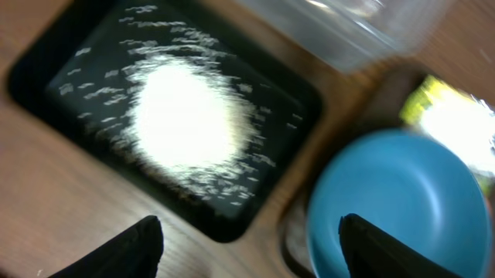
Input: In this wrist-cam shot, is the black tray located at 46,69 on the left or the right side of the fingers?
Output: left
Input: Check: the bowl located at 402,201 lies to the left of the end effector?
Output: nope
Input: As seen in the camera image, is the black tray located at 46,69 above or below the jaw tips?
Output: above
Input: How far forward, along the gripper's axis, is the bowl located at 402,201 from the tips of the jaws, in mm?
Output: 169mm
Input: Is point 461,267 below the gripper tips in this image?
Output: yep
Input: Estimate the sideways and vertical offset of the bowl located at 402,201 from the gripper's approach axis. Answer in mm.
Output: 187mm right, 130mm down
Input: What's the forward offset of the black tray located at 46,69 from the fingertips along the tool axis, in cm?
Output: 19.7cm
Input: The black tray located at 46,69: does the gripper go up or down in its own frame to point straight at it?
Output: up
